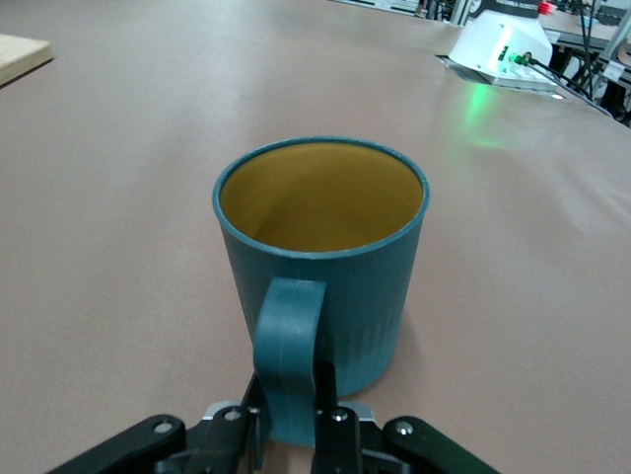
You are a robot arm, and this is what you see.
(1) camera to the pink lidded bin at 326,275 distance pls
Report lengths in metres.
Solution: can't see any pink lidded bin
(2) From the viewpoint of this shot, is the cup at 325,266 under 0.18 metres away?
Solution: yes
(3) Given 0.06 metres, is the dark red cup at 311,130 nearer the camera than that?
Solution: dark red cup not visible
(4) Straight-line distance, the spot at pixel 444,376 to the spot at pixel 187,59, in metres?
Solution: 0.555
